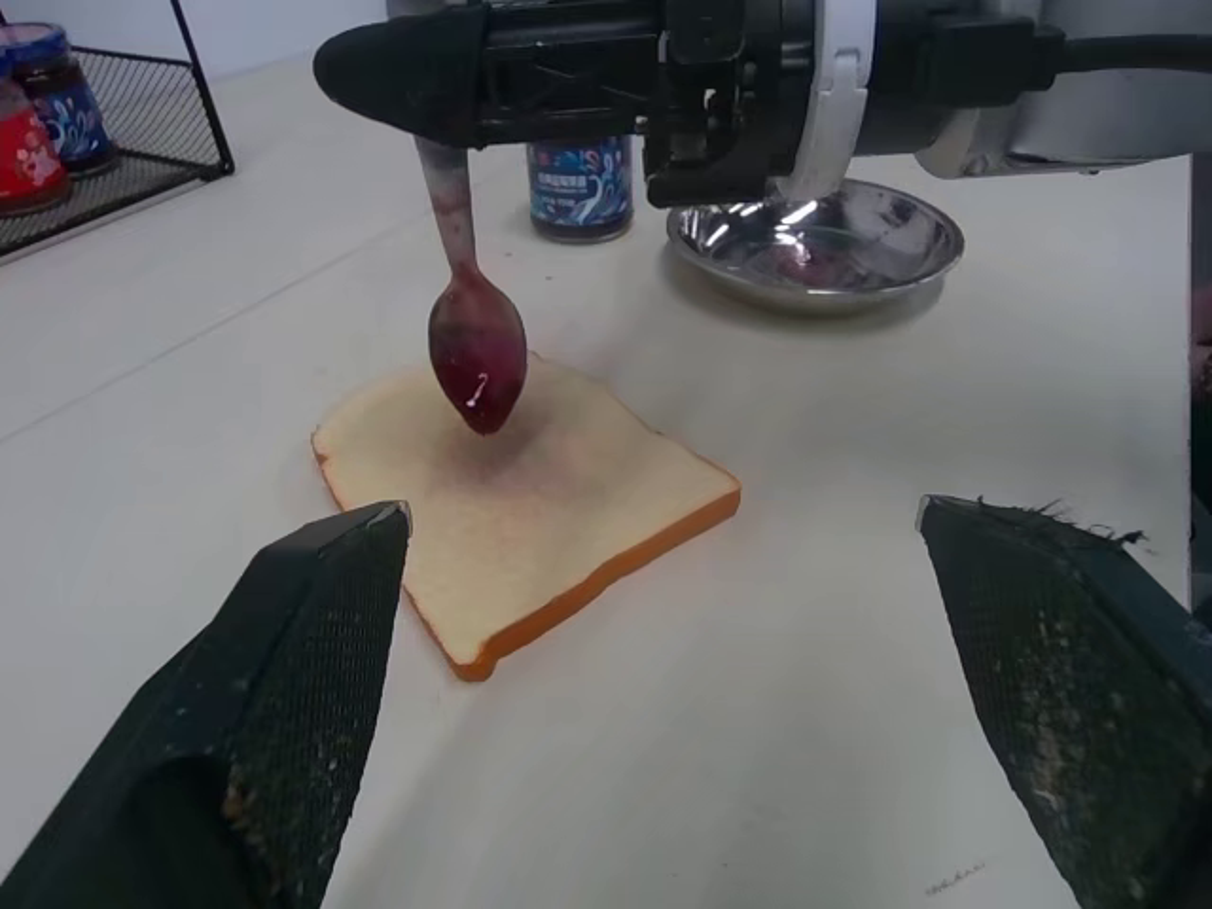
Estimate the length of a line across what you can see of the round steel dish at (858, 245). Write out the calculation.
Real span ≈ 12.6 cm
Edge pixels: (703, 272), (959, 228)
Span in the image = √((959 - 703)² + (272 - 228)²) = 260 px
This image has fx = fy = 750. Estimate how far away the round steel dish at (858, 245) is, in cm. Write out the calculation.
Distance = focal length · real span / span in the image = 750 · 12.6 / 260 = 36.3 cm
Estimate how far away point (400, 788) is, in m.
0.180
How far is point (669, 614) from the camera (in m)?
0.219
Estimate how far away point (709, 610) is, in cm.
21.9
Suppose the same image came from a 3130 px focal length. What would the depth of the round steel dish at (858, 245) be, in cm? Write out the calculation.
Distance = focal length · real span / span in the image = 3130 · 12.6 / 260 = 151.7 cm
